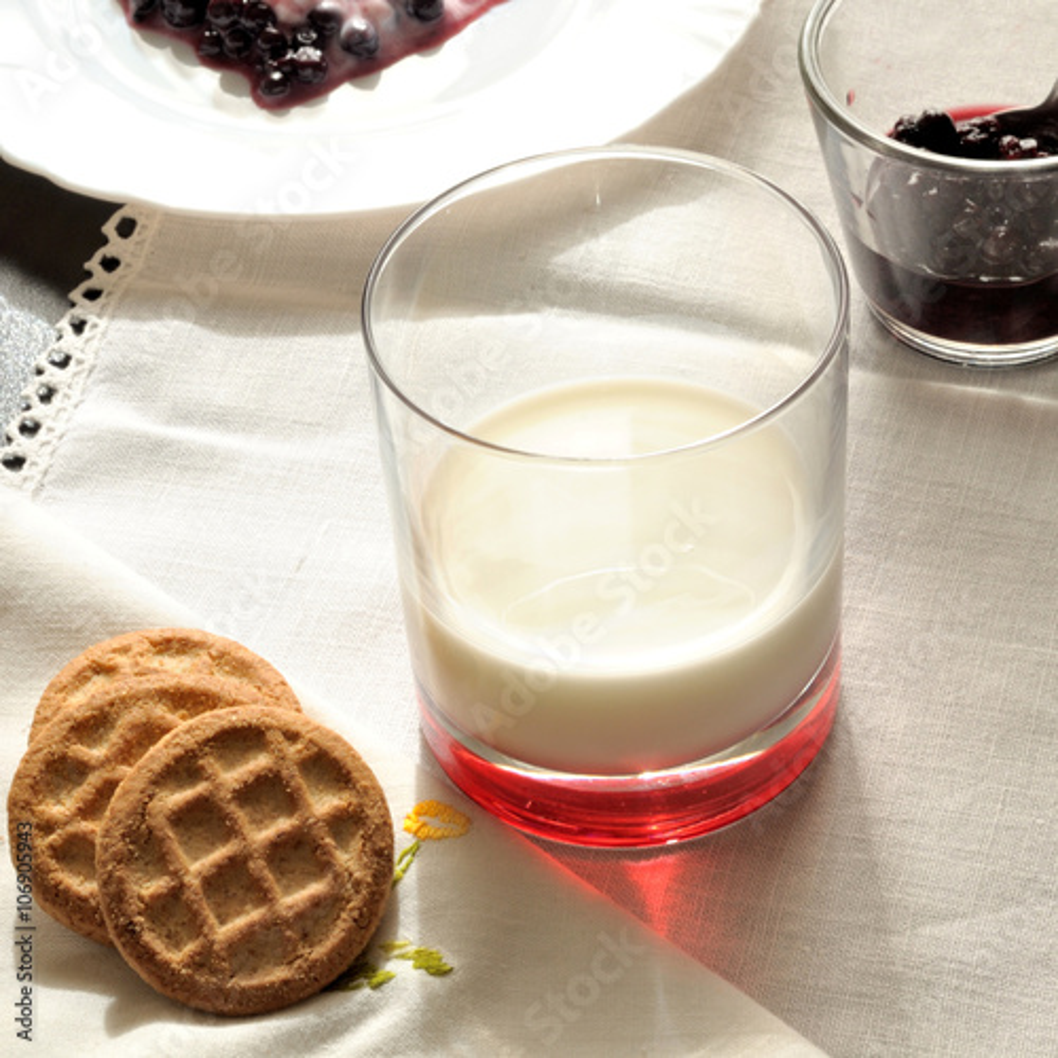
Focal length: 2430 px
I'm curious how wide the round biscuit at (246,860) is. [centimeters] 5.5 centimeters
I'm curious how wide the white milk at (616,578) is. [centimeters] 7.5 centimeters
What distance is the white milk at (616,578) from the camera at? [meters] 0.425 meters
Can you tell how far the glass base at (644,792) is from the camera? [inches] 17.5 inches
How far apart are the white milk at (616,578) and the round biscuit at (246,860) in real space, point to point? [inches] 3.2 inches
